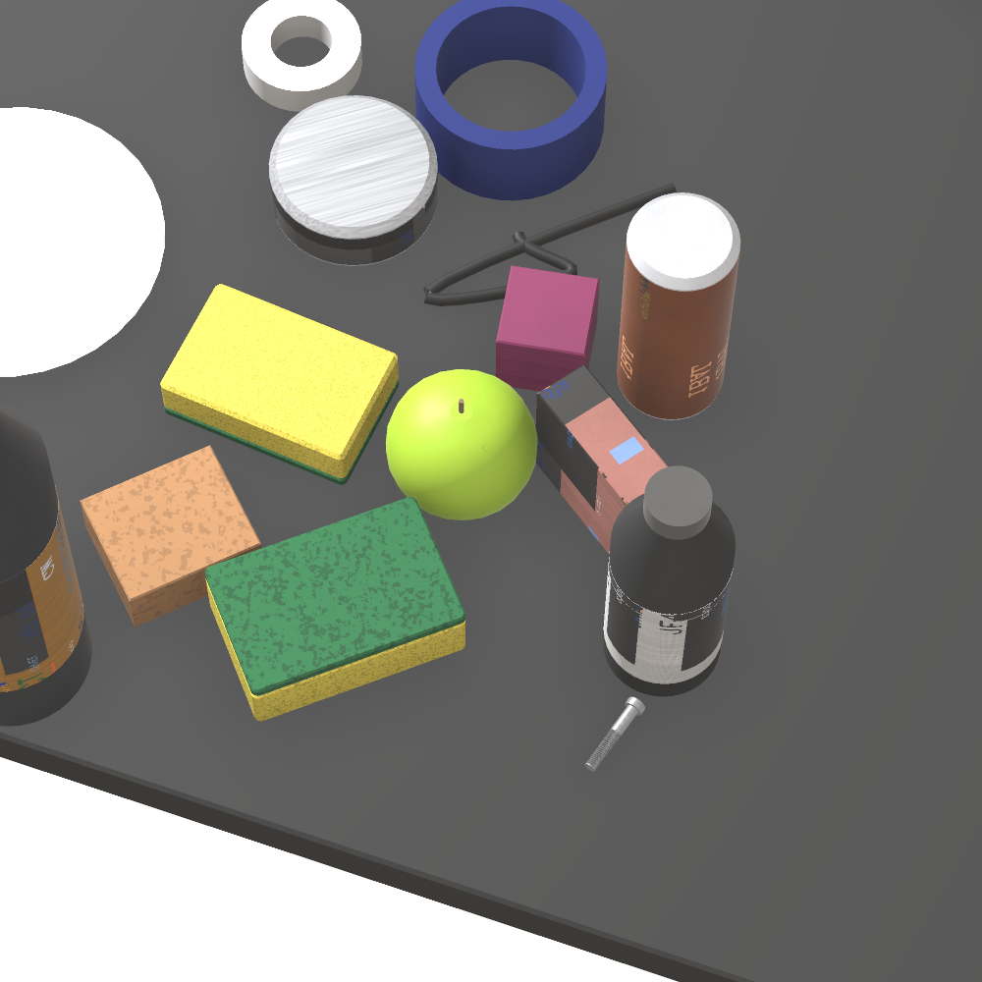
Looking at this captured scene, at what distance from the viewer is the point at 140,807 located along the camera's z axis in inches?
101.39

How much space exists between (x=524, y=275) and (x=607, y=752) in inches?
9.57

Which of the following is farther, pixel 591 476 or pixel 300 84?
pixel 300 84

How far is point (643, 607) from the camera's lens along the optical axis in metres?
1.555

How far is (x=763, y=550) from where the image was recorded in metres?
1.672

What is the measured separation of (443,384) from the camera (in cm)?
164.1

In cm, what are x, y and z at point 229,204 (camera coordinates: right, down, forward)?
(-13.4, -14.6, 176.1)

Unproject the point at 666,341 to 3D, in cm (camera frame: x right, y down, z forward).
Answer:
(8.3, -7.1, 163.1)

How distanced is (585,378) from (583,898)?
24.5 cm

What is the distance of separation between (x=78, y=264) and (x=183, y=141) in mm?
91

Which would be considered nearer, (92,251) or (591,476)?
(591,476)

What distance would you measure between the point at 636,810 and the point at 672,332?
22.5 centimetres

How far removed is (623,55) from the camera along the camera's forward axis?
1803mm

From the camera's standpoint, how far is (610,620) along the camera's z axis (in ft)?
5.257

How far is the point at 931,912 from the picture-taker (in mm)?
1587

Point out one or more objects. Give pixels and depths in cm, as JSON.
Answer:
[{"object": "can", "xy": [677, 304], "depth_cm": 160.0}]

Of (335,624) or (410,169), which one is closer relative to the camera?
(335,624)

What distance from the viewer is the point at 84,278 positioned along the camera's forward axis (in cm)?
173.6
